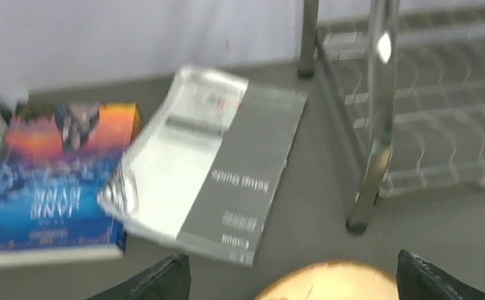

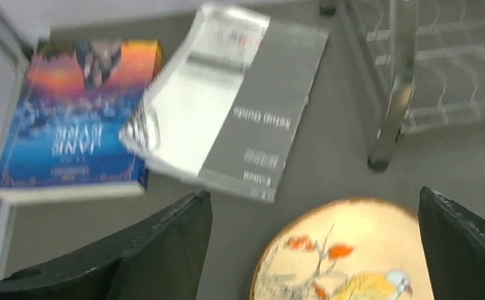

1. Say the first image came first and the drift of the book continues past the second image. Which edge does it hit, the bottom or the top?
the top
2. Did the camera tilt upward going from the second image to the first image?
yes
